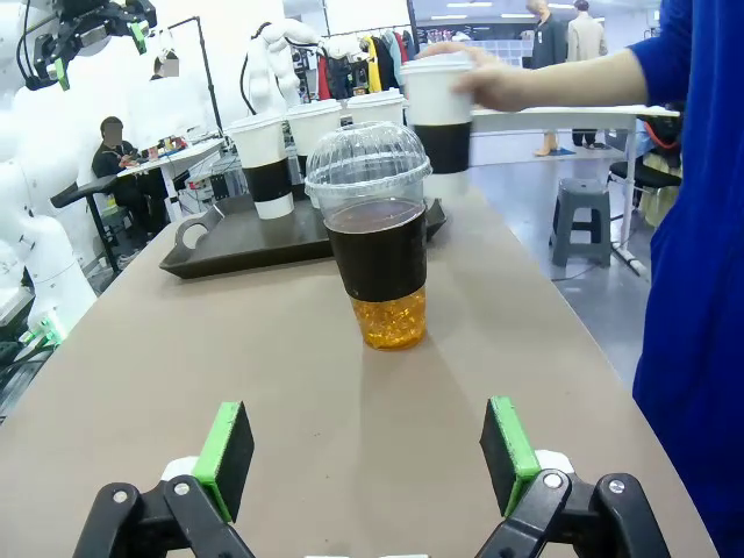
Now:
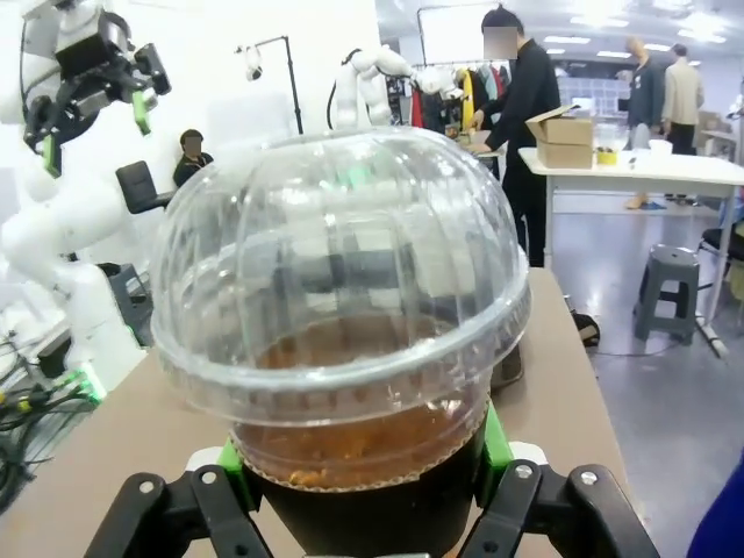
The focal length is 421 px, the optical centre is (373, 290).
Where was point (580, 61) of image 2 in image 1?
[483, 24]
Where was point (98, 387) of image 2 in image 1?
[61, 332]
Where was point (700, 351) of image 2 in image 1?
[619, 271]
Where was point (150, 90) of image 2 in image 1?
[144, 22]
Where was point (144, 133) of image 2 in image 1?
[139, 50]
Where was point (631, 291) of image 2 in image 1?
[545, 226]
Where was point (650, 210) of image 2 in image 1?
[559, 156]
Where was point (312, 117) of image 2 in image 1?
[225, 92]
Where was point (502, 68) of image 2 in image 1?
[405, 32]
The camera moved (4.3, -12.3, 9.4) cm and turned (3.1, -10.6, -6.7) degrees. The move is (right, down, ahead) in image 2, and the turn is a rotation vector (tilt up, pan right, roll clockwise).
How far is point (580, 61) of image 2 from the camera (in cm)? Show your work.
Match in image 1: (483, 24)
Lens distortion: too large to triangulate
Estimated depth ≈ 406.4 cm
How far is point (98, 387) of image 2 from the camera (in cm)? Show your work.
Match in image 1: (61, 332)
Lens distortion: too large to triangulate
Estimated depth ≈ 66.7 cm
